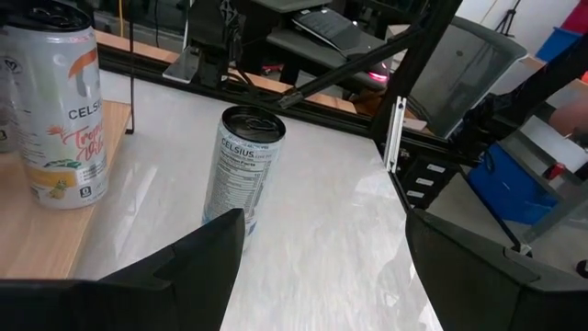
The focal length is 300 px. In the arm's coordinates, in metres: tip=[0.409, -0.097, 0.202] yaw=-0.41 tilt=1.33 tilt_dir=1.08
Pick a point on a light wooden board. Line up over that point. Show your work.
Light wooden board: pixel (41, 231)
Where the gripper would land: below the picture
Offset right in the picture ≈ -0.170 m
Offset up in the picture ≈ 0.082 m
Picture right, in the arm's axes = (cos(yaw), sin(yaw)) = (cos(-0.41), sin(-0.41)) = (0.917, -0.399)
Picture up, in the arm's axes = (-sin(yaw), cos(yaw)) = (0.399, 0.917)
Move = offset right · picture right + offset up · picture up = -0.170 · (0.917, -0.399) + 0.082 · (0.399, 0.917) = (-0.123, 0.143) m
New position = tip + move = (0.409, -0.097) + (-0.123, 0.143) = (0.286, 0.046) m
Length of the move = √((-0.123)² + 0.143²) = 0.189 m
Lined up already (within 0.02 m)? 0.189 ≥ 0.02, so no
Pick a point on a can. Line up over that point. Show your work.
Can: pixel (252, 129)
Where the gripper would land: below the picture
Offset right in the picture ≈ -0.034 m
Offset up in the picture ≈ 0.133 m
Picture right, in the arm's axes = (cos(yaw), sin(yaw)) = (cos(-0.41), sin(-0.41)) = (0.917, -0.399)
Picture up, in the arm's axes = (-sin(yaw), cos(yaw)) = (0.399, 0.917)
Move = offset right · picture right + offset up · picture up = -0.034 · (0.917, -0.399) + 0.133 · (0.399, 0.917) = (0.022, 0.136) m
New position = tip + move = (0.409, -0.097) + (0.022, 0.136) = (0.431, 0.039) m
Length of the move = √(0.022² + 0.136²) = 0.138 m
Lined up already (within 0.02 m)? 0.138 ≥ 0.02, so no
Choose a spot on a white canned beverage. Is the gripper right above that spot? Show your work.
White canned beverage: pixel (50, 60)
Where the gripper would land: below the picture
Offset right in the picture ≈ -0.159 m
Offset up in the picture ≈ 0.101 m
Picture right, in the arm's axes = (cos(yaw), sin(yaw)) = (cos(-0.41), sin(-0.41)) = (0.917, -0.399)
Picture up, in the arm's axes = (-sin(yaw), cos(yaw)) = (0.399, 0.917)
Move = offset right · picture right + offset up · picture up = -0.159 · (0.917, -0.399) + 0.101 · (0.399, 0.917) = (-0.106, 0.156) m
New position = tip + move = (0.409, -0.097) + (-0.106, 0.156) = (0.303, 0.059) m
Length of the move = √((-0.106)² + 0.156²) = 0.189 m
Lined up (within 0.02 m)? 0.189 ≥ 0.02, so no
